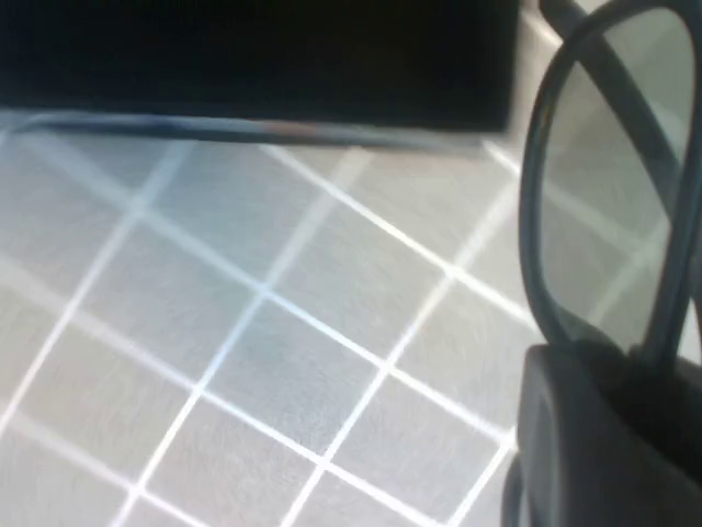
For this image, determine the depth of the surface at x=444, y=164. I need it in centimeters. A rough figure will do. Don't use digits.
Twenty-three centimetres.

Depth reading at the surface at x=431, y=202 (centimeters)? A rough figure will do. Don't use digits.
Twenty-three centimetres.

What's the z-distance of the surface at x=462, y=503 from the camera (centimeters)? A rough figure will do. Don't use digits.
Twenty-four centimetres.

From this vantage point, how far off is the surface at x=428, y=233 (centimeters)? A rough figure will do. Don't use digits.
Twenty-three centimetres.

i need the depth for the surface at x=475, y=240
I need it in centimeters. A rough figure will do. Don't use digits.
Twenty-three centimetres.

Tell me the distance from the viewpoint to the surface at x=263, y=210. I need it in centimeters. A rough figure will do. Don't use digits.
Twenty-three centimetres.

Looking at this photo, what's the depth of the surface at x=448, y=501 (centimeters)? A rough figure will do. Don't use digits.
Twenty-four centimetres.

